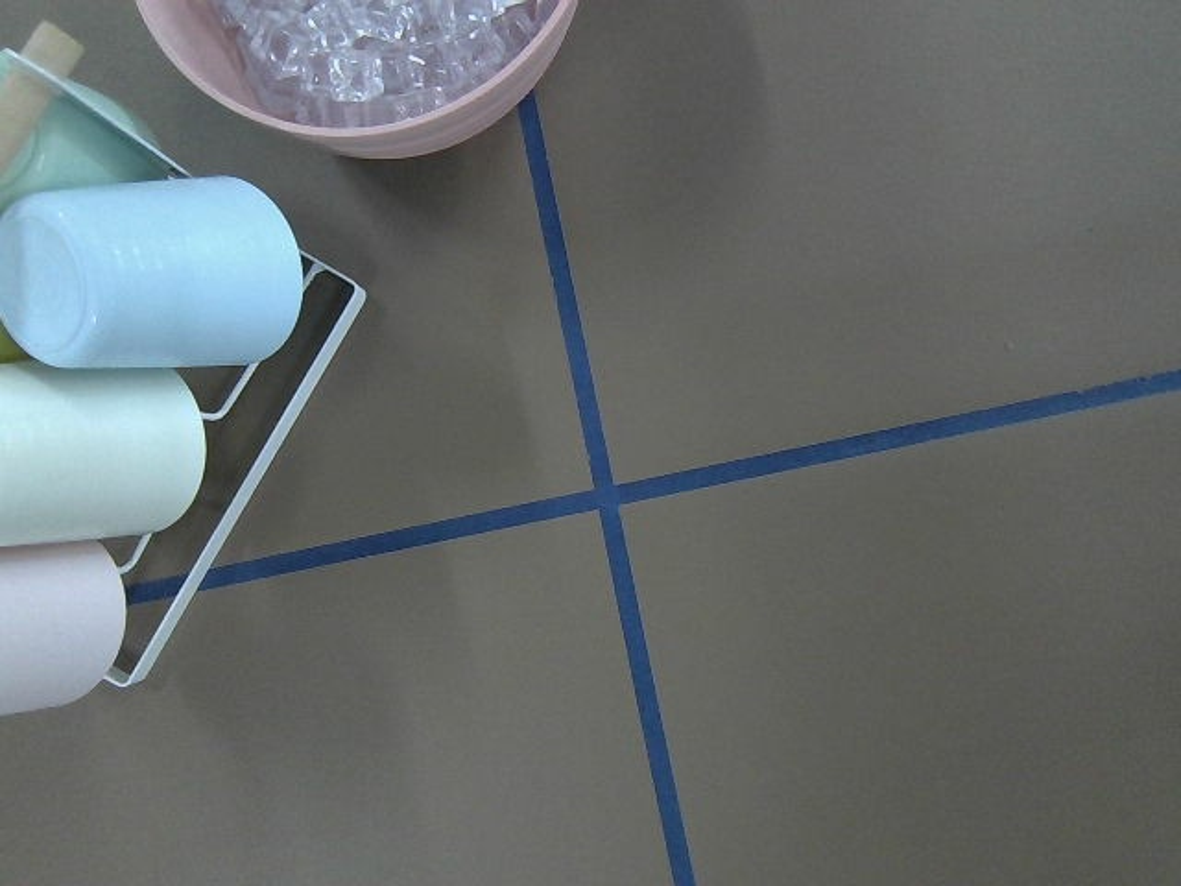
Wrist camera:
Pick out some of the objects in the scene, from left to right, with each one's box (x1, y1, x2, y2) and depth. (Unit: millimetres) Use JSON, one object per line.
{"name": "light blue cup", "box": [0, 177, 303, 367], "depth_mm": 308}
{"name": "white cup", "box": [0, 541, 125, 714], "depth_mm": 326}
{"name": "white metal rack", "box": [4, 50, 365, 687], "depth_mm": 432}
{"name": "pink bowl", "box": [137, 0, 578, 159], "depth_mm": 364}
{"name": "clear plastic crystal", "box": [209, 0, 555, 127], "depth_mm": 372}

